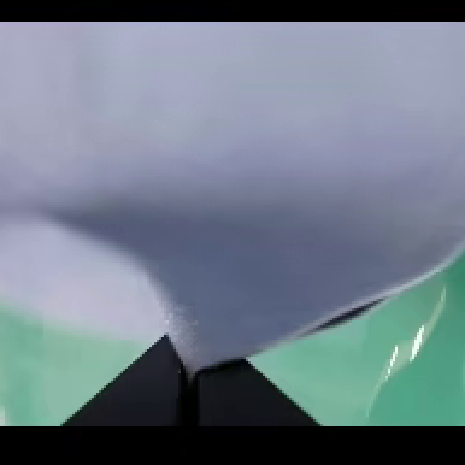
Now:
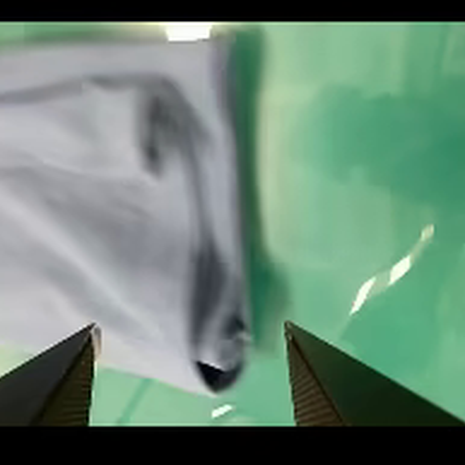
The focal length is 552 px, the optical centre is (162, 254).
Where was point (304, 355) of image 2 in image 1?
on the gripper
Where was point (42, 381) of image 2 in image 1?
on the gripper
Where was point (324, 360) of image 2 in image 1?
on the gripper
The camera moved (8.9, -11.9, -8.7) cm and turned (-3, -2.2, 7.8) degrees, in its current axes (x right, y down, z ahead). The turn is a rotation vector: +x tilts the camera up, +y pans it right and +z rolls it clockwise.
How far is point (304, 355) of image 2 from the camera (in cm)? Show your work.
Same point in image 1: it moves with the camera, so can't triangulate
Depth by eye ≈ 15.0 cm
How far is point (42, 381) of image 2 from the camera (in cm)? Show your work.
Same point in image 1: it moves with the camera, so can't triangulate
Depth by eye ≈ 12.3 cm
